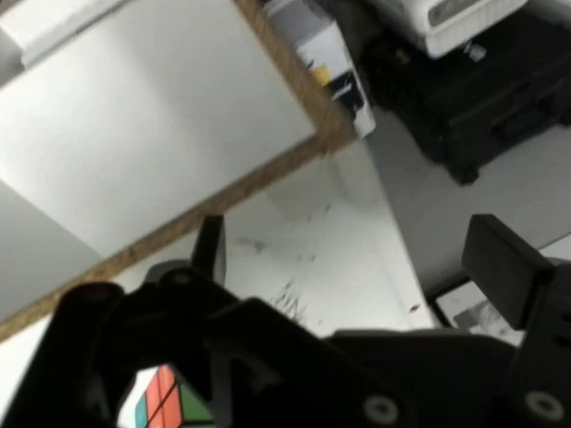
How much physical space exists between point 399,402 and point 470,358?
2.5 cm

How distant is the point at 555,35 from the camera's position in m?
1.238

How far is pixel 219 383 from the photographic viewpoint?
0.099m

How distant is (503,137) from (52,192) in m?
1.259

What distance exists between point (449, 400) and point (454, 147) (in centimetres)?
133.5

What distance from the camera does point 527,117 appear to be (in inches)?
51.24

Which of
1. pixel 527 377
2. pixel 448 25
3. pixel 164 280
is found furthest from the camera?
pixel 448 25

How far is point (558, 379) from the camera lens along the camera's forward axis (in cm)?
7.2

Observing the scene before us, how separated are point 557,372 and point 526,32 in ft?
4.852

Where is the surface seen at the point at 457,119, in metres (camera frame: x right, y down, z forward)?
(0.481, -0.265, 1.240)

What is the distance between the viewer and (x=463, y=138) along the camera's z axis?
50.97 inches

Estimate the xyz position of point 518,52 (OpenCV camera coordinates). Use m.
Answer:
(0.662, -0.459, 1.260)

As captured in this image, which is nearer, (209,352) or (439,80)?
(209,352)

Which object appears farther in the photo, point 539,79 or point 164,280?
point 539,79

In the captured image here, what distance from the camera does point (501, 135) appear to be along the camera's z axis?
131.7 centimetres

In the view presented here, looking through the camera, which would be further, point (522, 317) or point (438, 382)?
point (522, 317)

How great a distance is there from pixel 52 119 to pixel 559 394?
45.9 centimetres

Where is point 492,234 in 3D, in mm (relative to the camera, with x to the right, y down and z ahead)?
(68, 7, 146)

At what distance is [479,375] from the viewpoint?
0.271 ft

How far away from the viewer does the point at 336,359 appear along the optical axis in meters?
0.075

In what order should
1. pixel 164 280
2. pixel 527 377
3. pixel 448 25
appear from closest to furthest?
1. pixel 527 377
2. pixel 164 280
3. pixel 448 25

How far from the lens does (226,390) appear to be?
0.325 ft

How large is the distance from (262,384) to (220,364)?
0.058 feet
